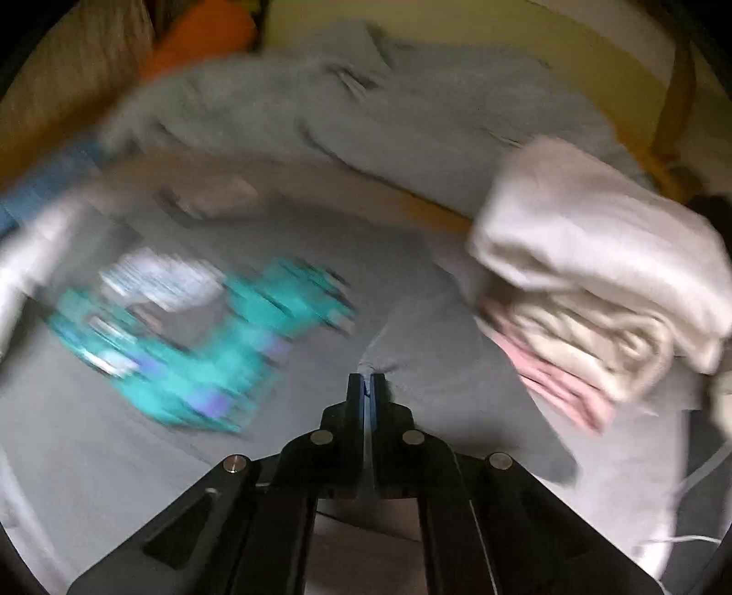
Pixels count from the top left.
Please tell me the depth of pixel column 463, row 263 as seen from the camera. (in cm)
About 27.7 centimetres.
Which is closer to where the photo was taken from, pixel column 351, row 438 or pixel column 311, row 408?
Pixel column 351, row 438.
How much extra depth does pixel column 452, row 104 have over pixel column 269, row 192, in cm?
About 8.5 centimetres.
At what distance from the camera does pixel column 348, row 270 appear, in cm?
About 25.9 centimetres.
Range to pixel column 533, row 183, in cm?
About 16.3 centimetres.
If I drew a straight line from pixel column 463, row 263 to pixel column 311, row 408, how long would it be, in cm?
About 20.6 centimetres.
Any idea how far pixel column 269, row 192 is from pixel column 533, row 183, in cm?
About 34.1 centimetres.
